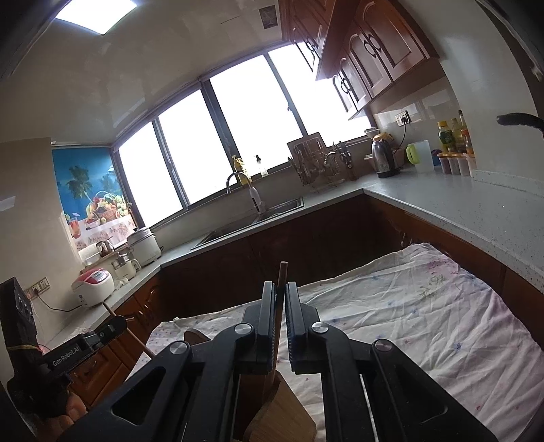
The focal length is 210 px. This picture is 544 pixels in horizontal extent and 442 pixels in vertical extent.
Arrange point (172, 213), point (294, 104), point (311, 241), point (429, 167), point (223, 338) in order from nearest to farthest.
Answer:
point (223, 338), point (429, 167), point (311, 241), point (294, 104), point (172, 213)

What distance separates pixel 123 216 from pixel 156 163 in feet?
2.070

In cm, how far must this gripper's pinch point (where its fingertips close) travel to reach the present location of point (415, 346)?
23.0

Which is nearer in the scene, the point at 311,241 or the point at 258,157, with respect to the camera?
the point at 311,241

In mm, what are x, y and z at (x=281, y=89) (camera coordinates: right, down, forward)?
(45, -1189, 1449)

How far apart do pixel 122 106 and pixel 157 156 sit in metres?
0.651

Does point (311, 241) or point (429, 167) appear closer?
point (429, 167)

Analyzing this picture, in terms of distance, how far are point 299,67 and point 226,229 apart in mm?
1523

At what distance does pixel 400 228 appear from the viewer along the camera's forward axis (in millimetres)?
682

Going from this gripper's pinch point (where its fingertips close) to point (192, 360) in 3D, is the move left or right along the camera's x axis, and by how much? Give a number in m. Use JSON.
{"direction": "left", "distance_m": 0.031}

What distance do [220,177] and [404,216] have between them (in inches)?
58.93

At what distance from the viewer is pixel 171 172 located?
1.718 metres

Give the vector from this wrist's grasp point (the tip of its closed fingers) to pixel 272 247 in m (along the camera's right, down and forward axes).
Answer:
(-0.020, 0.045, 1.018)

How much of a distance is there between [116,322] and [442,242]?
64.7 centimetres

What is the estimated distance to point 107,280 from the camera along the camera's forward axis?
0.957 metres

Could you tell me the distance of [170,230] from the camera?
1839 mm

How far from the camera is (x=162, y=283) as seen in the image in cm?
128.2

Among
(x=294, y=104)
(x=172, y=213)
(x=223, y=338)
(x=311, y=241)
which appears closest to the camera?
(x=223, y=338)

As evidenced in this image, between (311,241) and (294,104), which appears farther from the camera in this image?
(294,104)

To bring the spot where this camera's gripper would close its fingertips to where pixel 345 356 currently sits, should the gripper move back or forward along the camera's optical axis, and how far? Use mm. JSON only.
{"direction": "back", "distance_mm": 70}

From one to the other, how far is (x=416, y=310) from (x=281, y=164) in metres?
1.518

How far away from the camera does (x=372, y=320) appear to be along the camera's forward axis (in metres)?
0.288

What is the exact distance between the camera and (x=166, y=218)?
71.76 inches

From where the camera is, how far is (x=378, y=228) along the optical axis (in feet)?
3.120

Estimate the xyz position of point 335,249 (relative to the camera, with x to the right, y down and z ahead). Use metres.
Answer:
(0.322, 0.089, 1.109)

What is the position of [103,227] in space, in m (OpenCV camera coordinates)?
(-1.541, -0.043, 1.400)

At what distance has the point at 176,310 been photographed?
1.317 metres
